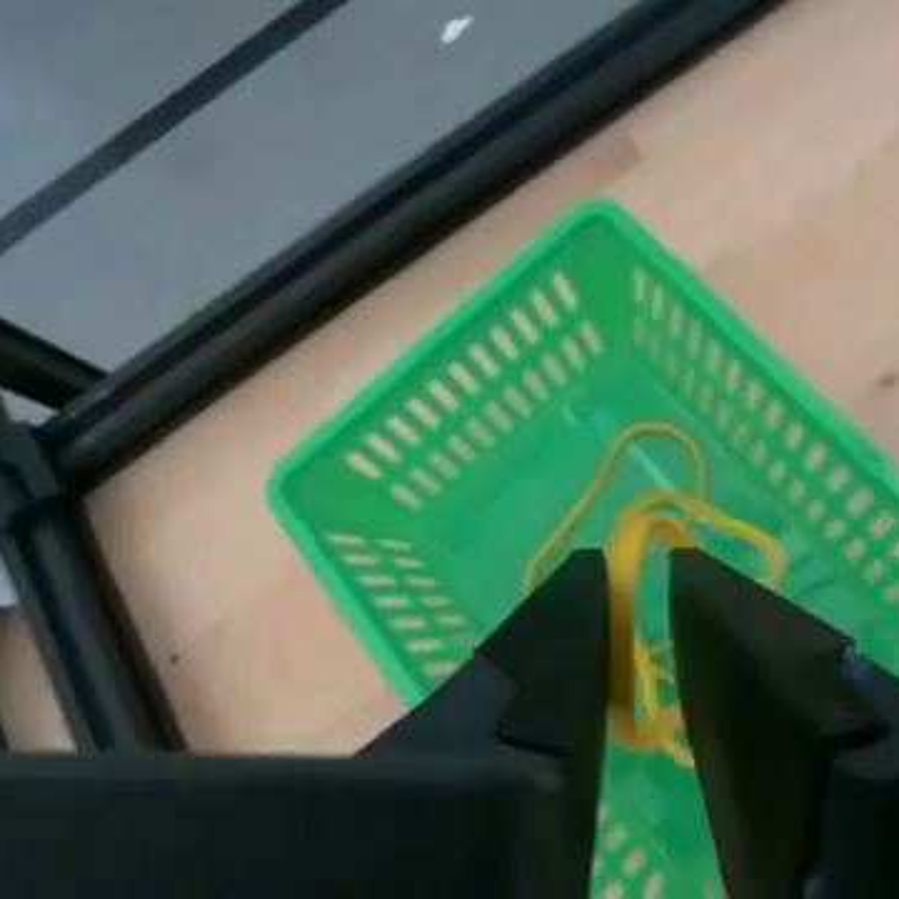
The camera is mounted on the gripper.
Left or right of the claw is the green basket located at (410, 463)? Easy: left.
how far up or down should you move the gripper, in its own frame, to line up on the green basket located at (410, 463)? Move the gripper 22 mm down.
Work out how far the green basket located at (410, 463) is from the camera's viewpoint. Maybe 222 mm.
